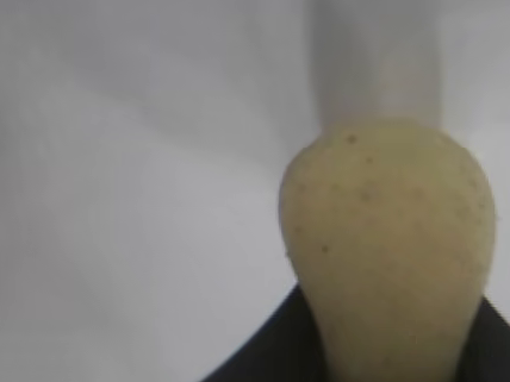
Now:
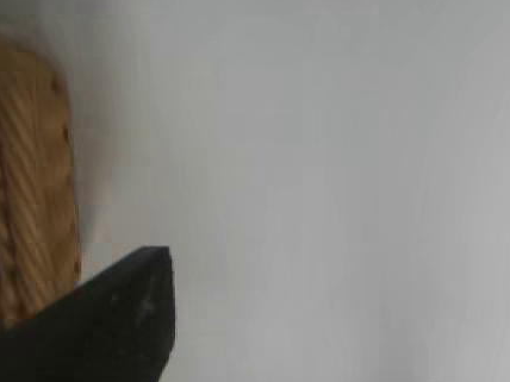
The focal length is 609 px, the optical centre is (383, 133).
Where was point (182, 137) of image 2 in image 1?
[40, 128]
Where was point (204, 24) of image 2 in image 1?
out of view
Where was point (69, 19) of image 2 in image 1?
out of view
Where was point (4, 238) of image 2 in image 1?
out of view
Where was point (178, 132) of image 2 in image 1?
[30, 120]
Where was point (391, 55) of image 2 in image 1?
out of view
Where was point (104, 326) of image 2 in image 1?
on the gripper
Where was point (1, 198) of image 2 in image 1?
out of view
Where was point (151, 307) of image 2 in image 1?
on the gripper
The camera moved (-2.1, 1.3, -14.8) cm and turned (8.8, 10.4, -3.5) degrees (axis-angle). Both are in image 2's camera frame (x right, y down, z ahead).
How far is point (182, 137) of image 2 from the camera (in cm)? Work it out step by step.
Same point in image 1: (40, 128)
Lens distortion: small
With the camera's turn undone = (40, 128) rotated by (-8.8, -10.4, 3.5) degrees = (-130, 200)
Parallax in x = -130 - 182 = -312 px
Pixels from centre = -130 - 383 = -513 px
Depth = (focal length × move right - pixels from centre × move ahead) / parallax = (609 × (-2.1) - (-513) × (-14.8)) / (-312) = (-1278.9 - 7592.4) / (-312) = -8871.3 / (-312) = 28.4 cm
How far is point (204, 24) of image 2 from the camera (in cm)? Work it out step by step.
Same point in image 1: out of view, so can't triangulate
Depth ≈ 27.6 cm
